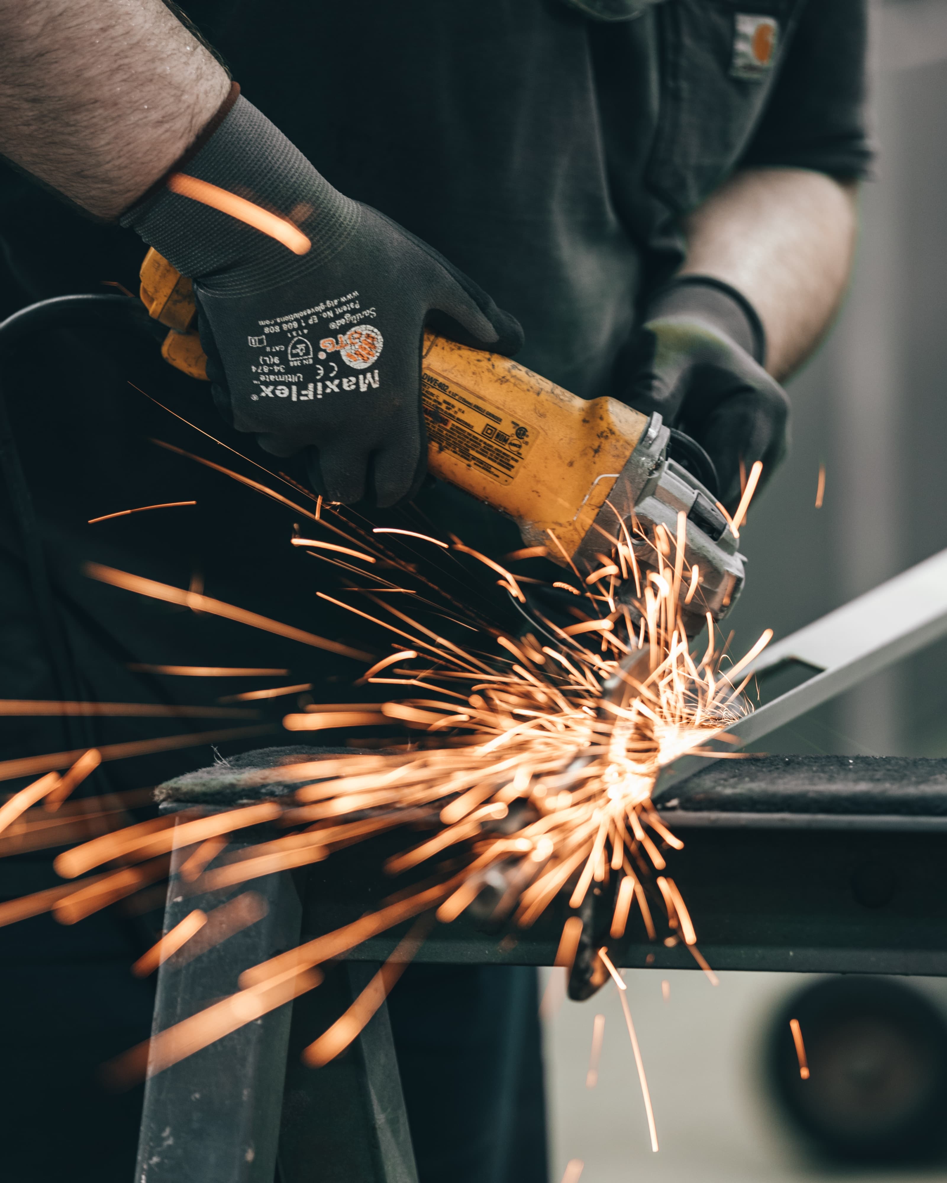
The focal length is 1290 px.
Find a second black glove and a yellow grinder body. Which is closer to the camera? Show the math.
Second black glove: at (708, 378), depth: about 67.0 cm
Yellow grinder body: at (529, 453), depth: about 56.0 cm
Compare the depths: 56.0 < 67.0
Closer: yellow grinder body
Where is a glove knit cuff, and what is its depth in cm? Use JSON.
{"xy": [265, 187], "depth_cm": 51.8}
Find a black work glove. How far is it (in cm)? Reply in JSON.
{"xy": [314, 311], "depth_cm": 53.6}
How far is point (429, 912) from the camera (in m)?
0.44
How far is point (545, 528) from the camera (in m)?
0.57
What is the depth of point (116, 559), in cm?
62.2
